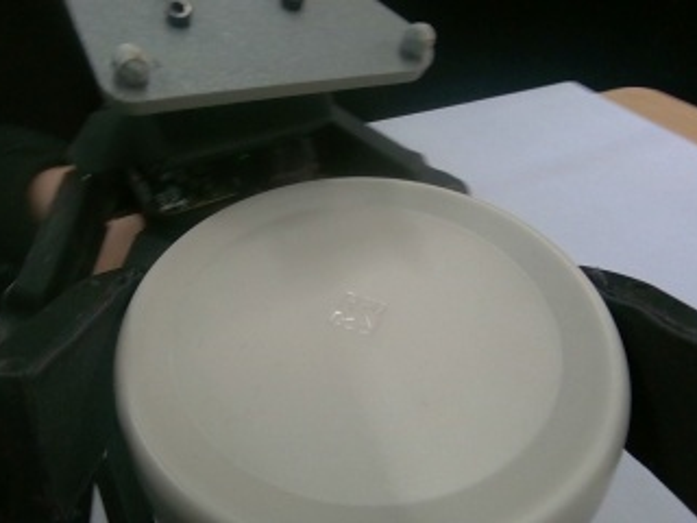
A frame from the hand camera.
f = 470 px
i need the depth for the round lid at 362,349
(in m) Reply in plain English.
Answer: Looks like 0.073 meters.
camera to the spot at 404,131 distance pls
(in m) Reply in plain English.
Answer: 0.483 meters from the camera.
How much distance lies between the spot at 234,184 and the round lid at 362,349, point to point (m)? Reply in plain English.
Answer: Straight line: 0.078 meters.
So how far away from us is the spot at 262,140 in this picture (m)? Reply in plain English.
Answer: 0.130 meters or so.
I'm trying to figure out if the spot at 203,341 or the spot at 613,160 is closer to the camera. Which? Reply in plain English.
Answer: Looks like the spot at 203,341.
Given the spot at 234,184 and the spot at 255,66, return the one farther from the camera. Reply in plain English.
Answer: Looks like the spot at 234,184.
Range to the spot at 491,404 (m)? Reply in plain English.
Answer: It's 0.068 meters away.
